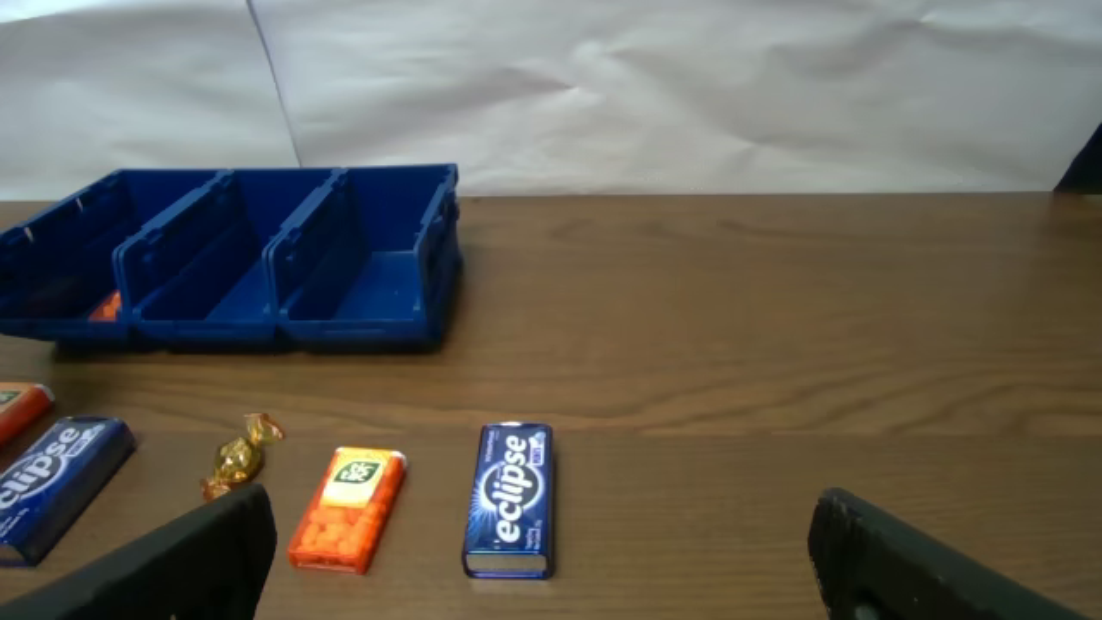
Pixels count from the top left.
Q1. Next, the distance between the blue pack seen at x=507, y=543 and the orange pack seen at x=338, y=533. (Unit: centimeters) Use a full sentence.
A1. The segment joining the blue pack seen at x=507, y=543 and the orange pack seen at x=338, y=533 has a length of 8.2 centimeters.

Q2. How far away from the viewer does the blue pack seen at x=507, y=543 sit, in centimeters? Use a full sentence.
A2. The camera is separated from the blue pack seen at x=507, y=543 by 24.9 centimeters.

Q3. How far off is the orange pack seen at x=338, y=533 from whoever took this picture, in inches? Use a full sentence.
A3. The camera is separated from the orange pack seen at x=338, y=533 by 10.4 inches.

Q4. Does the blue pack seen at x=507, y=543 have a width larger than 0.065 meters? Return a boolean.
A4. False

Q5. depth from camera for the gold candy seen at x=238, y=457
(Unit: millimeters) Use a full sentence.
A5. Relative to the camera, the gold candy seen at x=238, y=457 sits at a depth of 308 millimeters.

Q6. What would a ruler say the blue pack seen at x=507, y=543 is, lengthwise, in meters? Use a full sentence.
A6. Along its longest axis, the blue pack seen at x=507, y=543 measures 0.077 meters.

